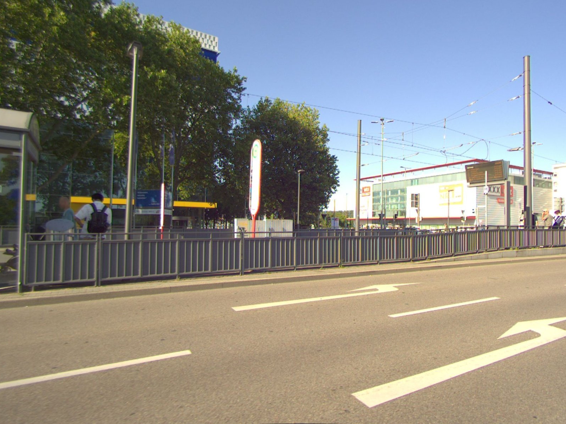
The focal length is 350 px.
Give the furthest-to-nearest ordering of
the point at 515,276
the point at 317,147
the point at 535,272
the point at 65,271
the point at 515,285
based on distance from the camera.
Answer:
the point at 317,147 → the point at 535,272 → the point at 515,276 → the point at 515,285 → the point at 65,271

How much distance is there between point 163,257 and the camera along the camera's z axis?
7.25 m

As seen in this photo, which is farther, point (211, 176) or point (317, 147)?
point (317, 147)

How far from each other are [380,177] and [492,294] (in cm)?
3677

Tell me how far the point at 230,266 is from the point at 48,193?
5004 centimetres

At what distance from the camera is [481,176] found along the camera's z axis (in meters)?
14.6

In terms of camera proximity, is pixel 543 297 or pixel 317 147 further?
pixel 317 147

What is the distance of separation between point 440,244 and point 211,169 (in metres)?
28.6

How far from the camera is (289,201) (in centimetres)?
4255

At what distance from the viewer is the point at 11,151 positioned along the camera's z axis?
298 inches

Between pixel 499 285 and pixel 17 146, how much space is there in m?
9.83

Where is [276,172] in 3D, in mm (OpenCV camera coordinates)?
(-666, -4409, 41109)

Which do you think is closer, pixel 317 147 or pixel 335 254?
pixel 335 254

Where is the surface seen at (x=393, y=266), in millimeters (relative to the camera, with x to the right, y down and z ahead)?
(3108, 1470, 9599)

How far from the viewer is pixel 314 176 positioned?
42526 millimetres

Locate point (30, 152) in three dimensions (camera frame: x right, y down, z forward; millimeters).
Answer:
(-5116, -1157, 7416)

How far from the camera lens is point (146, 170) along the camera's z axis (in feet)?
130

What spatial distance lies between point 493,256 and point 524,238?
2.97 meters

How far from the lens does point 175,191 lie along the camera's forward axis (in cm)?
3907

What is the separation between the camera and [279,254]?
8.56 metres

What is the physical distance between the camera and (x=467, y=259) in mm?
11390

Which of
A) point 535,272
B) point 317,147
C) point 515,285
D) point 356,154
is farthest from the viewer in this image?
point 317,147

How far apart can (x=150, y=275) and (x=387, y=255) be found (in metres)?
6.55
